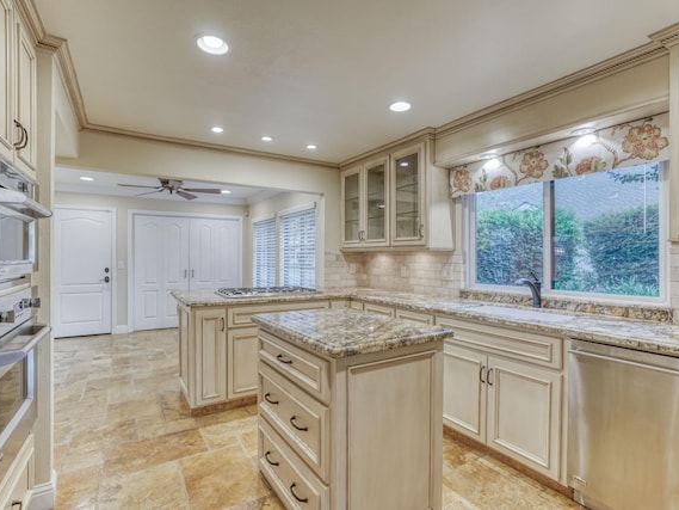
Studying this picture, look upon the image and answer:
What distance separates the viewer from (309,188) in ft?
13.9

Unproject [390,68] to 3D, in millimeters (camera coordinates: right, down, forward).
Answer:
(302, -1090, 2177)

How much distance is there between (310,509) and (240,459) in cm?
99

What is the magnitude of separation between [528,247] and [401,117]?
4.70 feet

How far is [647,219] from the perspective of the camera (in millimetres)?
2243

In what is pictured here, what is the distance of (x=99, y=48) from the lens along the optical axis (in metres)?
2.00

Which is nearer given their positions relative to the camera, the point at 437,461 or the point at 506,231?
the point at 437,461

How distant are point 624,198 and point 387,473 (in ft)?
7.27

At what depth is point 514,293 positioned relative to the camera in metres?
2.95

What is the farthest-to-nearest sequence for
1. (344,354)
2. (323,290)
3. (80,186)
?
(80,186), (323,290), (344,354)

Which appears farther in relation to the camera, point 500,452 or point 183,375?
point 183,375

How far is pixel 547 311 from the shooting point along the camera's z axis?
256 cm

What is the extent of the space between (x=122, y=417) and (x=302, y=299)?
1718 millimetres

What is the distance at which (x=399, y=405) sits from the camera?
5.23 feet

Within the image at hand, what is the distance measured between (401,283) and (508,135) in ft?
6.24

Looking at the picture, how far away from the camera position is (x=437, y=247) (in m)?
3.30

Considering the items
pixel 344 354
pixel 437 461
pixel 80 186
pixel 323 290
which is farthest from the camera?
pixel 80 186

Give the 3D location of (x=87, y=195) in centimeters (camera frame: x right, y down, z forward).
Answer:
(-398, -94, 599)

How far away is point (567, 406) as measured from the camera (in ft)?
6.38

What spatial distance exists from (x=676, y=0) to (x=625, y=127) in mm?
745

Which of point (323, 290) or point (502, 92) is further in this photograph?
point (323, 290)

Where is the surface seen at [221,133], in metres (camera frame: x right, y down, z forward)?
(-1.03, -1.07, 3.30)

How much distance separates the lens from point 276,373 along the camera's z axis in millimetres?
1905
